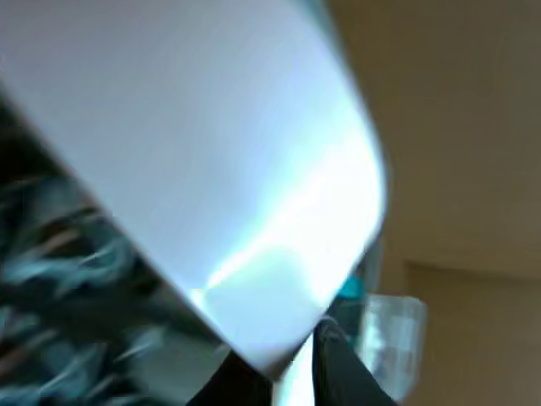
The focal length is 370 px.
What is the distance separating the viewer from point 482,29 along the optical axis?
0.30 meters

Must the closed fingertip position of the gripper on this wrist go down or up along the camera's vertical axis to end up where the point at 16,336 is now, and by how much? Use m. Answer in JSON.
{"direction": "down", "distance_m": 0.022}

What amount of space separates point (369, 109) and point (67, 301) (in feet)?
1.30

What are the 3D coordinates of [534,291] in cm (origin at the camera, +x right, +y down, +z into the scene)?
(83.3, 27.9, 109.0)

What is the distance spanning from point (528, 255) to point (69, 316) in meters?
1.00

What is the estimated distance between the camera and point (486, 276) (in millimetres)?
1164

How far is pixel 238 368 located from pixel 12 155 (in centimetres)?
13.9

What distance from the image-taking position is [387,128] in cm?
48.9

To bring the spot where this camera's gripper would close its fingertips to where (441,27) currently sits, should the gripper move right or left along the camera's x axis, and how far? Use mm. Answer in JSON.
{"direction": "right", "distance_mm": 144}

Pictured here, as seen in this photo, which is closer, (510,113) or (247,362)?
(247,362)

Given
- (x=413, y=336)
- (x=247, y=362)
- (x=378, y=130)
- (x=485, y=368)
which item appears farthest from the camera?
(x=485, y=368)

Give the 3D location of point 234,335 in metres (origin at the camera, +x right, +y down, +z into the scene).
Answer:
(-0.007, 0.028, 0.077)

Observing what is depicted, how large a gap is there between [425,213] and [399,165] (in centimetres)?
24.2

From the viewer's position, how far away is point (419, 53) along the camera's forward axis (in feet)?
1.13

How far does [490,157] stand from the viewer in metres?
0.48

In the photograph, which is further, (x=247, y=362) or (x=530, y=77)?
(x=530, y=77)

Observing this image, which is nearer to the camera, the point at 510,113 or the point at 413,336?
the point at 510,113

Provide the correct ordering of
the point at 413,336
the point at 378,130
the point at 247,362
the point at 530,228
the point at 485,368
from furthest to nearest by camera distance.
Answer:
the point at 485,368 → the point at 413,336 → the point at 530,228 → the point at 378,130 → the point at 247,362

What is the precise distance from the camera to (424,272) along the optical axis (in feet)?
4.12

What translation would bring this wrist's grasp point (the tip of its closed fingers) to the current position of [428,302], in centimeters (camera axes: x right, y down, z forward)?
(53.8, 30.9, 112.3)

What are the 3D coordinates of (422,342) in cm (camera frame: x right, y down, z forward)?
(50.9, 46.7, 118.9)

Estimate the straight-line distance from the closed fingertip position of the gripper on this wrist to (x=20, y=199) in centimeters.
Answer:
12.9

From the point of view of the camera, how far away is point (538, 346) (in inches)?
41.13

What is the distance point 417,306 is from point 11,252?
36.30 inches

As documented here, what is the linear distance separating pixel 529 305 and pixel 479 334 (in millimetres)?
177

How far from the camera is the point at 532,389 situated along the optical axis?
40.16 inches

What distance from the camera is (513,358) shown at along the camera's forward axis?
106.4 centimetres
